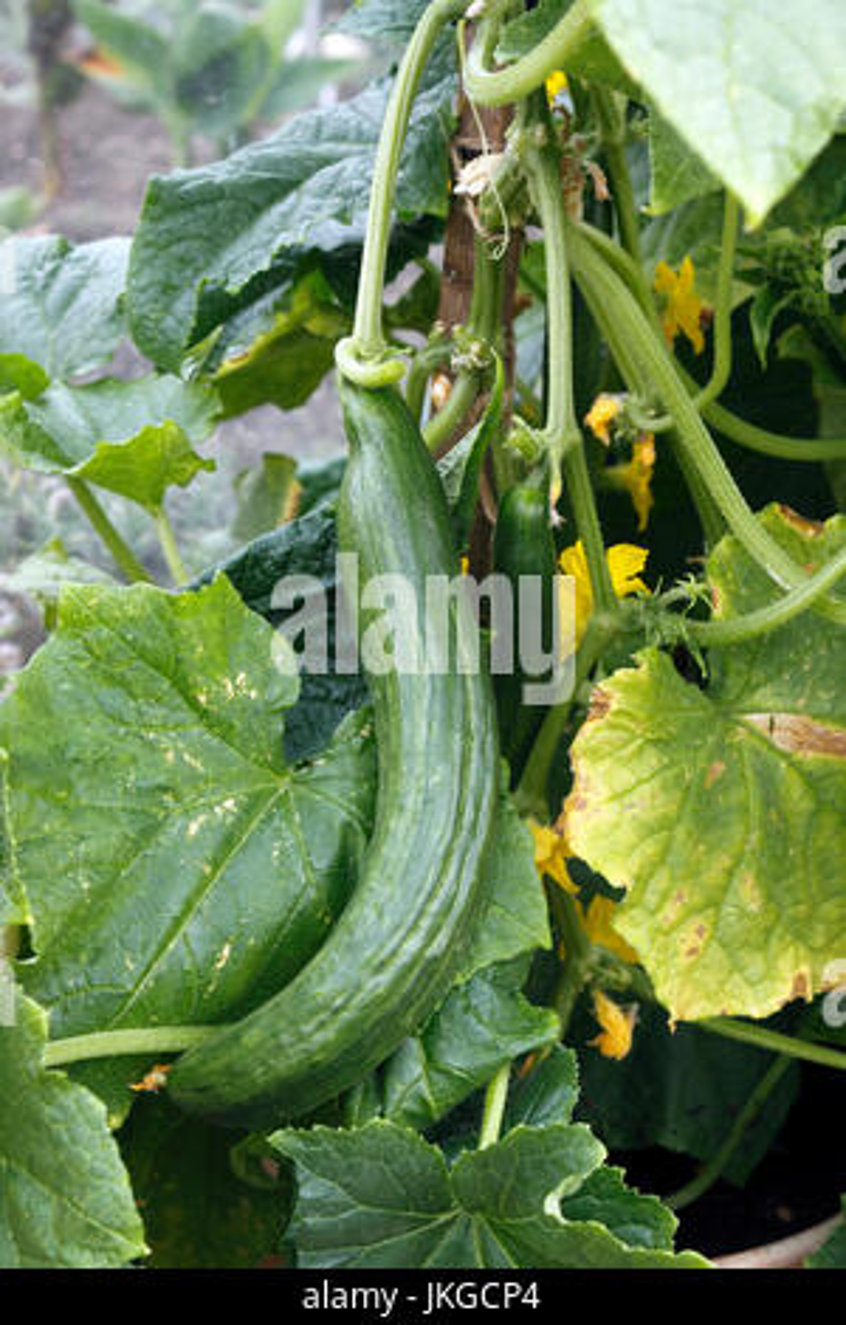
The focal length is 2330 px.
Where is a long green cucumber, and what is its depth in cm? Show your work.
Position in the image: (407, 824)
Edge pixels: (317, 1106), (401, 401)
Span in pixels = sqrt((401 - 317)**2 + (1106 - 401)**2) = 710 px
Actual span ~ 26.0 cm
Distance = focal length * actual span / span in pixels = 2330 * 26.0 / 710 = 85.3 cm
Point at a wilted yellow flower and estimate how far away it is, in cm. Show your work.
Position in the image: (618, 573)
Edge pixels: (562, 604), (644, 548)
Span in pixels = sqrt((644 - 562)**2 + (604 - 548)**2) = 99 px
Actual span ~ 4.2 cm
Distance = focal length * actual span / span in pixels = 2330 * 4.2 / 99 = 98.8 cm
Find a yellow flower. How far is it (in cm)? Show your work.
Position in the image: (681, 303)
Edge pixels: (666, 263), (697, 353)
Span in pixels = sqrt((697 - 666)**2 + (353 - 263)**2) = 95 px
Actual span ~ 4.5 cm
Distance = focal length * actual span / span in pixels = 2330 * 4.5 / 95 = 110.4 cm
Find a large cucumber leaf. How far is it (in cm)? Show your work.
Position in the image: (477, 1196)
Edge pixels: (303, 1191), (658, 1202)
Span in pixels = sqrt((658 - 303)**2 + (1202 - 1191)**2) = 355 px
Actual span ~ 13.0 cm
Distance = focal length * actual span / span in pixels = 2330 * 13.0 / 355 = 85.3 cm
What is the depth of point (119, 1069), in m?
0.879
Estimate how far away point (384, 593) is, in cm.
87.2
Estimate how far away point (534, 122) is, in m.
0.918
